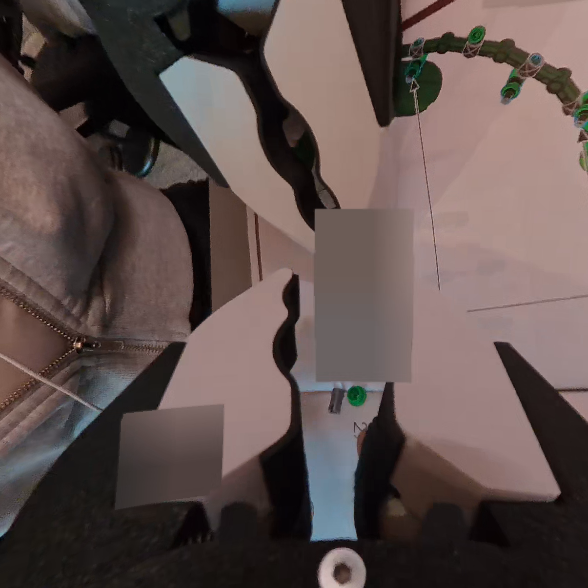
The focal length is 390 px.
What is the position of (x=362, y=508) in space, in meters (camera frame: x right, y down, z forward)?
(0.029, 0.086, 0.154)

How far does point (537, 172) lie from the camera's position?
119mm

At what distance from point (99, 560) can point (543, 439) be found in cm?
7.2

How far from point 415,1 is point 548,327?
0.135 metres

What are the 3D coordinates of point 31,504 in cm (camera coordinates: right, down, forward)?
(-3.9, 3.3, 6.6)

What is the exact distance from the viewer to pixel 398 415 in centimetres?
7.2

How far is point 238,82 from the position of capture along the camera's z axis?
124mm

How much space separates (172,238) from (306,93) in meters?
0.267

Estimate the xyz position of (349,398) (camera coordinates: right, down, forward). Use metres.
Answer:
(0.025, 0.044, 0.160)

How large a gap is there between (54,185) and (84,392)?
13.3 cm

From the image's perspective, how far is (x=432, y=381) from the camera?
0.079 metres

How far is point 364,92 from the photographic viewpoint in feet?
0.361

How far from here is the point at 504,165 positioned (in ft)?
0.413

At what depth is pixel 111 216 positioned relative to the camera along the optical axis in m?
0.313

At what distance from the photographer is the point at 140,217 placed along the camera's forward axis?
34.7 cm

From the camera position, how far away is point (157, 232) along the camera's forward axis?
354 millimetres

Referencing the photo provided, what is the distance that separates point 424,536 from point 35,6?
380mm
